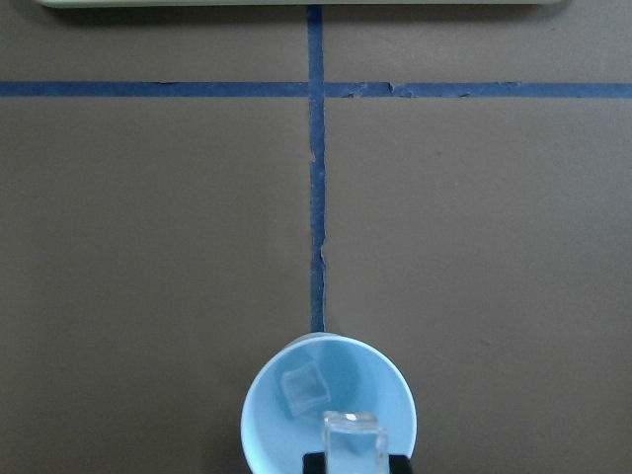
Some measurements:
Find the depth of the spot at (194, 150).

28.9 cm

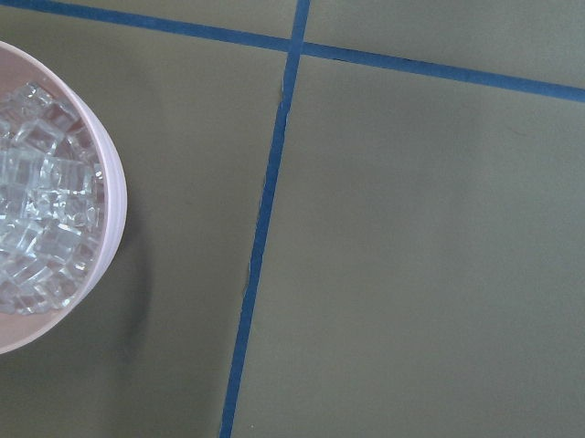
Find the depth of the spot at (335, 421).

34.9 cm

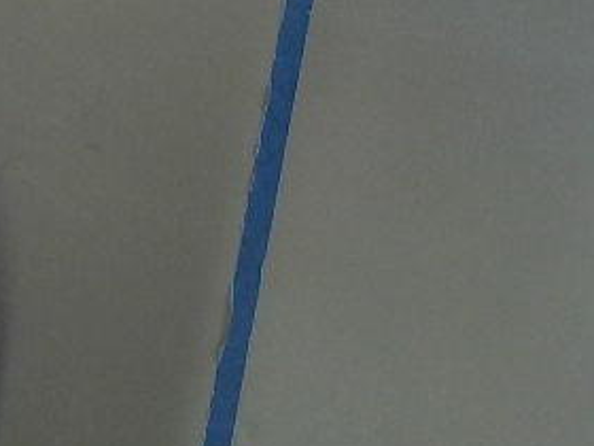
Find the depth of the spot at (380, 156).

34.4 cm

